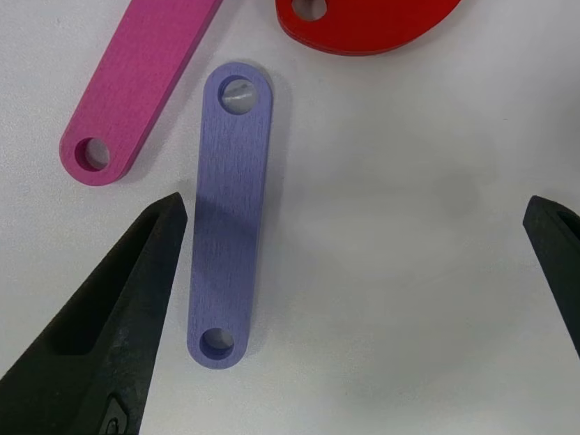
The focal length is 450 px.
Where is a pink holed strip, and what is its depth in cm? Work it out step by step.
Location: (124, 101)
Edges: (103, 53), (172, 91)
Size in the image = sqrt((172 - 103)^2 + (91 - 53)^2) = 79 px
Physical size ≈ 2.0 cm
Depth = focal length * physical size / size in the image = 450 * 2.0 / 79 = 11.4 cm
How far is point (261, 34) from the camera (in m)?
0.12
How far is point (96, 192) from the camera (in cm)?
12.8
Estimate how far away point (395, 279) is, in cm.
13.9
